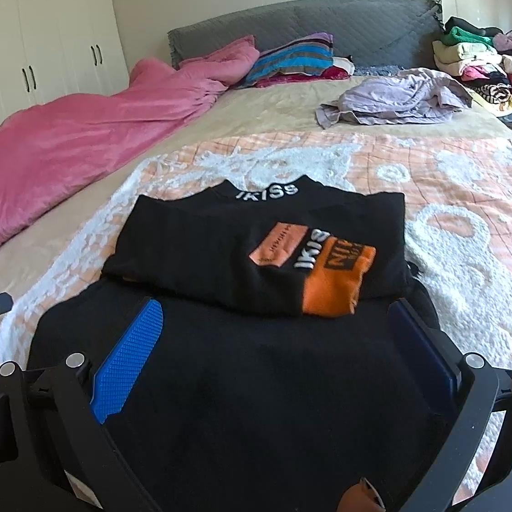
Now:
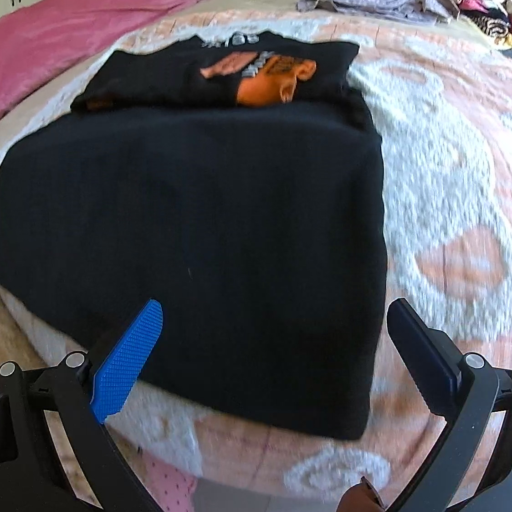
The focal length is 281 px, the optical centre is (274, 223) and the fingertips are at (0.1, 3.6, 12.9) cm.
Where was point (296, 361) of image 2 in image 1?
out of view
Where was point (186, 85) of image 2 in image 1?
[238, 282]
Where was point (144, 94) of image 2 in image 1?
[190, 285]
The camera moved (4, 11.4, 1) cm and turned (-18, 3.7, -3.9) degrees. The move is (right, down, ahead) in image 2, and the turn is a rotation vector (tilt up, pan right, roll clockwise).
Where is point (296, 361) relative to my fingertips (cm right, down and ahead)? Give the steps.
Match in image 1: out of view, so can't triangulate
Depth by eye ≈ 11.8 cm
Right of the camera ≈ 1.0 cm
Down from the camera ≈ 6.3 cm
Offset = (right, down, depth) − fingertips = (1.0, 6.3, 11.8) − (0.1, 3.6, 12.9) = (0.9, 2.7, -1.1) cm
Is that point where the fingertips would close? no
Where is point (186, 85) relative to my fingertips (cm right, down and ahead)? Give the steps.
Match in image 1: (238, 282)
Lens distortion: too large to triangulate
Depth by eye ≈ 25.6 cm
Right of the camera ≈ -9.2 cm
Down from the camera ≈ -14.4 cm
Offset = (right, down, depth) − fingertips = (-9.2, -14.4, 25.6) − (0.1, 3.6, 12.9) = (-9.3, -18.0, 12.7) cm
Is that point where the fingertips would close? no
